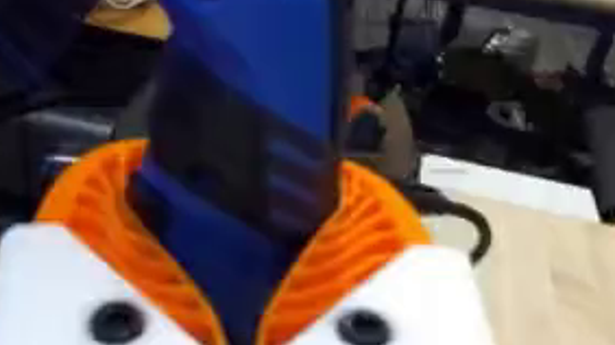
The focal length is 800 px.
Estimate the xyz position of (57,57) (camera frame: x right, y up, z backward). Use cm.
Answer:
(-28.7, 13.1, -88.6)

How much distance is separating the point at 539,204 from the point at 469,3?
1.04 meters

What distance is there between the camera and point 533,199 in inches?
48.32

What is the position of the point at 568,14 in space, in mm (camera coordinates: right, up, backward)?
(666, 411, -2112)

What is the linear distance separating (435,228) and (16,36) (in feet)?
1.79

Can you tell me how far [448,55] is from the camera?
9.532ft

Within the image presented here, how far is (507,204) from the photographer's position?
90.8 centimetres

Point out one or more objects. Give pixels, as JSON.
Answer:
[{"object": "screwdriver", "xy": [245, 114]}]

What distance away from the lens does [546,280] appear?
803mm

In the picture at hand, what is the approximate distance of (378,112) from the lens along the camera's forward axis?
112.1cm

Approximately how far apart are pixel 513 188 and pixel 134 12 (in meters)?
0.69

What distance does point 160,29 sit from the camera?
132.0cm

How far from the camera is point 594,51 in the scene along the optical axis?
309.6 centimetres

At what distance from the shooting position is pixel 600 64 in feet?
9.94
